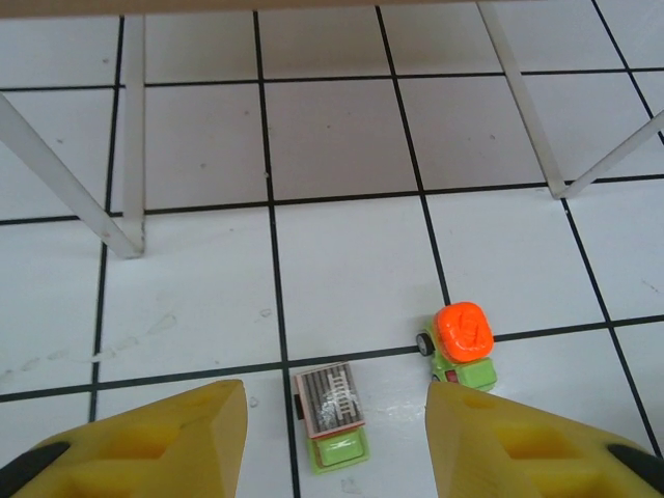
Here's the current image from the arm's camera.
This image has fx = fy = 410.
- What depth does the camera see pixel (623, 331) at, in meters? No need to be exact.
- 0.25 m.
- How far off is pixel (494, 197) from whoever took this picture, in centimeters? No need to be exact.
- 28 cm.
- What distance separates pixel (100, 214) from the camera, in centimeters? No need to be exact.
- 19 cm.
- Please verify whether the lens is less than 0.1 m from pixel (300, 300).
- Nope.
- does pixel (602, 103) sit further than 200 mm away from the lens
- Yep.
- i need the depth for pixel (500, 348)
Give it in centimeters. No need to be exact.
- 24 cm.
